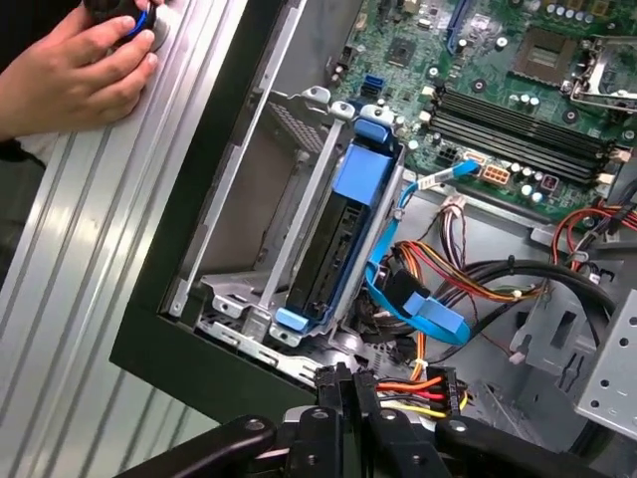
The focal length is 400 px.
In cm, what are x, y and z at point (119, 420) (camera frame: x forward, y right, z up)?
(40.6, -20.7, -18.4)

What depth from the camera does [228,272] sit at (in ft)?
1.007

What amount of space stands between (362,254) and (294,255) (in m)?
0.037

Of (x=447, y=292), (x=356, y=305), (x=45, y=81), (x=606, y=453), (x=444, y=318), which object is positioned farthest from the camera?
(x=45, y=81)

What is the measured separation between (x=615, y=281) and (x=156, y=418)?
0.417 metres

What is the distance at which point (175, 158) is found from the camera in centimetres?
40.3

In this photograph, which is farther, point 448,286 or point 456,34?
point 456,34

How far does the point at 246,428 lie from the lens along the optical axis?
0.346 ft

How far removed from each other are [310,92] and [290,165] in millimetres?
153

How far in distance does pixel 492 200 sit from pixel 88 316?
1.371ft

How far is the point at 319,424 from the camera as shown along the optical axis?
0.110 m

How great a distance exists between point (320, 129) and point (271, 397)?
0.542ft

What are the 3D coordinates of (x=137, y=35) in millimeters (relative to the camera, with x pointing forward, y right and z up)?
(386, -179, 206)

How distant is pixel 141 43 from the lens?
1.262ft

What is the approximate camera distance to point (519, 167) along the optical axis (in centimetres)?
31.0

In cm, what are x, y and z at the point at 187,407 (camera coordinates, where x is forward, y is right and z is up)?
(39.2, -13.1, -16.4)

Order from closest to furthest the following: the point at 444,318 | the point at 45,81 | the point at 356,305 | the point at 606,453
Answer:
the point at 444,318
the point at 606,453
the point at 356,305
the point at 45,81

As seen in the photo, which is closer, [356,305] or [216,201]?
[216,201]

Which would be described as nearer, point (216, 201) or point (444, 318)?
point (444, 318)

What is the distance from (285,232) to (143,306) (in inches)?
7.13

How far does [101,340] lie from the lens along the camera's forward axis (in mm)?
413

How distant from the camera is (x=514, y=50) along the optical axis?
12.76 inches

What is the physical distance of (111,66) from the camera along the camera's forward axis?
1.227ft
